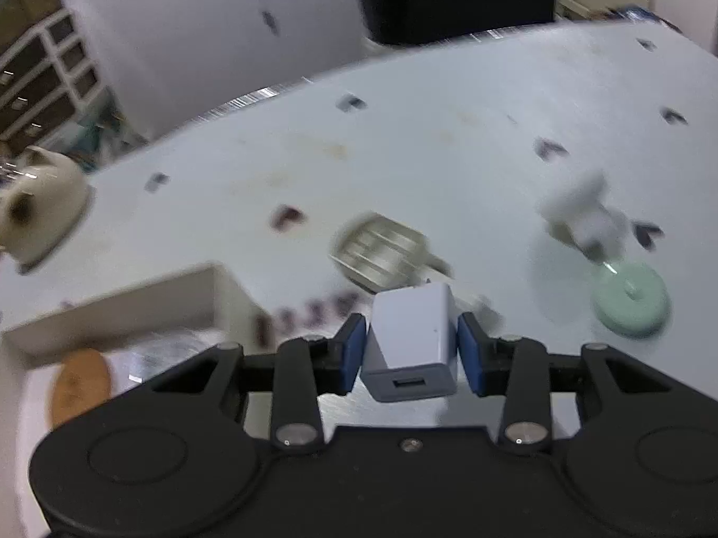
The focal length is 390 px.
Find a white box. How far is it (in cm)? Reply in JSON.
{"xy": [410, 361], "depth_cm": 11.5}
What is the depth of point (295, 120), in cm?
42.2
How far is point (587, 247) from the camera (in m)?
0.25
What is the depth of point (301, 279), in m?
0.27
